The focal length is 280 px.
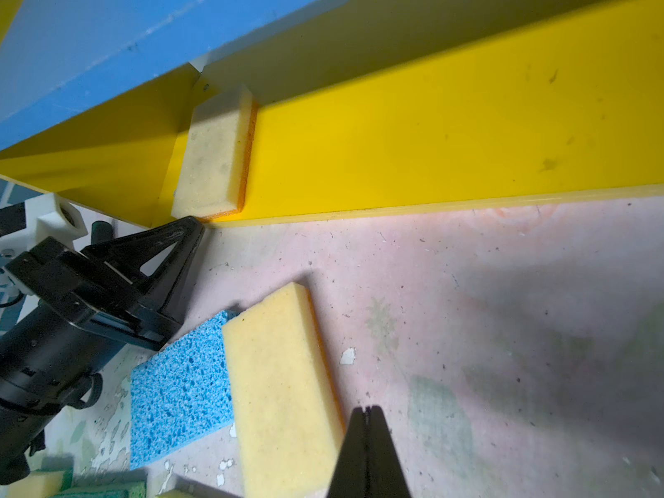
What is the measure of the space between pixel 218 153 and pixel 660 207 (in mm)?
304

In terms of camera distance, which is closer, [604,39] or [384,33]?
[604,39]

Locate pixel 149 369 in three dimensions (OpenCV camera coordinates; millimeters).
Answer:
(-156, 99, 260)

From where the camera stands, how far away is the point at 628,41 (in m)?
0.14

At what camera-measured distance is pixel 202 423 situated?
0.21 metres

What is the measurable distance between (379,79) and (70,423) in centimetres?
45.1

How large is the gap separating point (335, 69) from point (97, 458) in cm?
40.8

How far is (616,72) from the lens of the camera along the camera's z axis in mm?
139

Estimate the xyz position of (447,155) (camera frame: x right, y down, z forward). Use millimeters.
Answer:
(76, -57, 177)

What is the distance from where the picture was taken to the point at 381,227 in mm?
200

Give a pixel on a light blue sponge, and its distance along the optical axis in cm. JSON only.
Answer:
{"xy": [178, 387], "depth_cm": 23.7}

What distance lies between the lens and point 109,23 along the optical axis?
12.4 centimetres

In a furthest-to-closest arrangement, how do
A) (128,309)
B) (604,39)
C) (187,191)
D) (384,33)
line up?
1. (187,191)
2. (384,33)
3. (128,309)
4. (604,39)

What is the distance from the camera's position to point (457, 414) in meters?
0.14

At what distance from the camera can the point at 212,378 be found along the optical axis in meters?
0.22

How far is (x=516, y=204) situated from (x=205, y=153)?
0.26 meters

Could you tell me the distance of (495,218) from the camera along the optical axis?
161 mm
